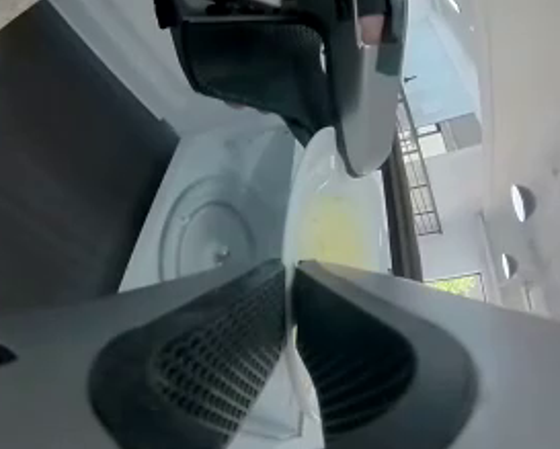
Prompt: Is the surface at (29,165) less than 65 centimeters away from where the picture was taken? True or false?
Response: true

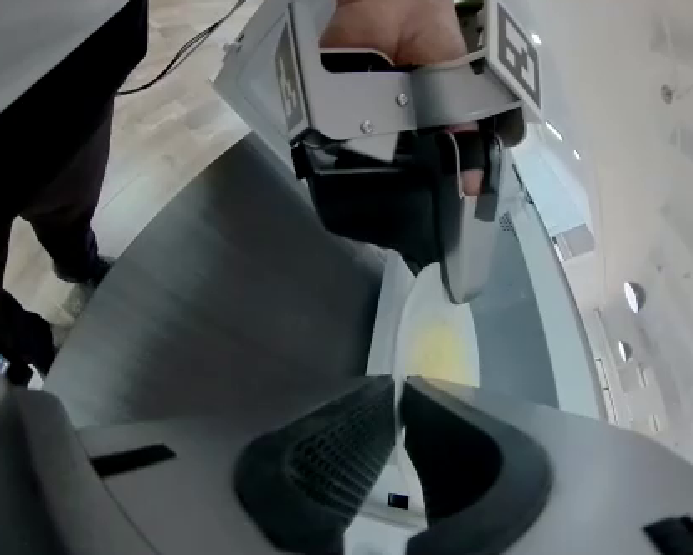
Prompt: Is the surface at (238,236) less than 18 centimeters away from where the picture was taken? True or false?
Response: false

